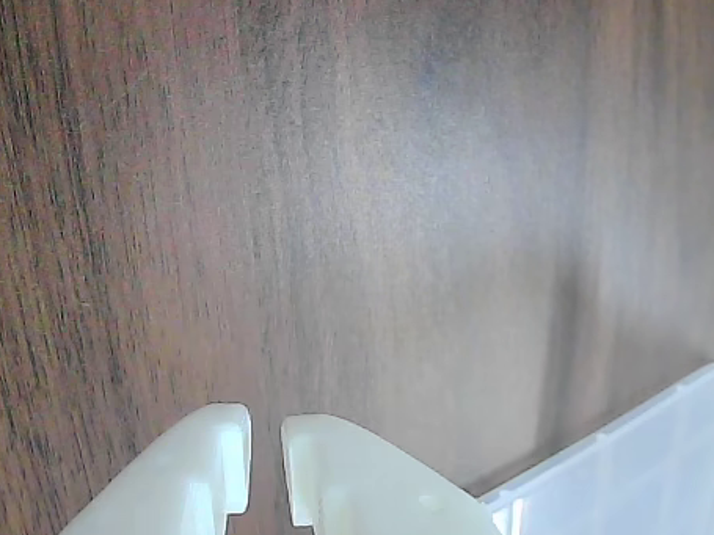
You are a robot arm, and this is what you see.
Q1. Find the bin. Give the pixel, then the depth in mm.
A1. (x=710, y=482), 309 millimeters

